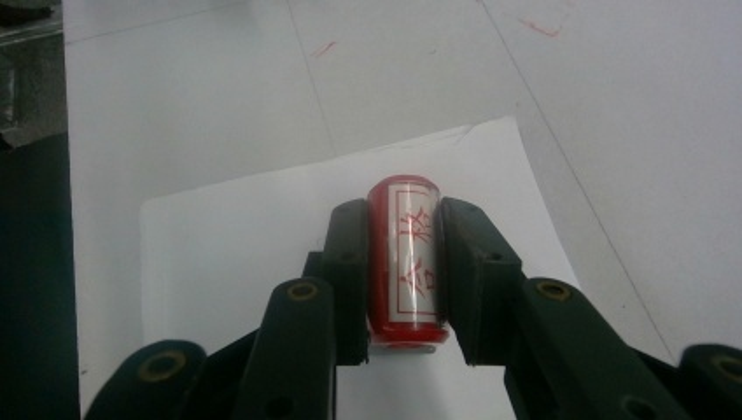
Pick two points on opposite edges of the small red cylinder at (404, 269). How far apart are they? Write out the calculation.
Real size ~ 4.6 cm
Endpoints: (399, 175), (409, 346)
Size in the image = sqrt((409 - 399)**2 + (346 - 175)**2) = 171 px
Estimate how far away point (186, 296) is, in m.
0.137
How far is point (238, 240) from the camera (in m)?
0.144
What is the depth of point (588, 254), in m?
0.143
